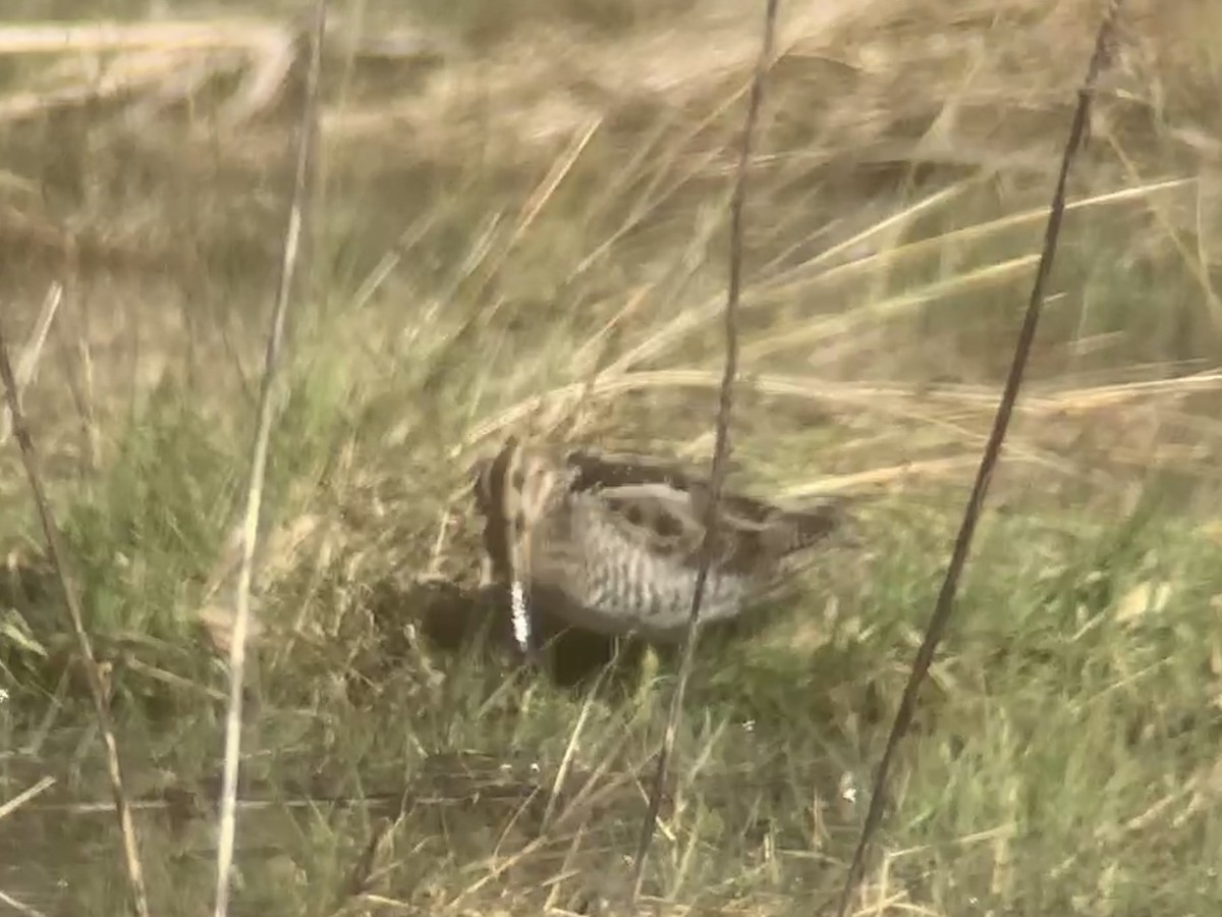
- Would a 0.2ft slot accommodate the bird seen at x=629, y=542 widthwise?
- no
- Could you estimate how far the bird seen at x=629, y=542 is from the camera?
- 4.9ft
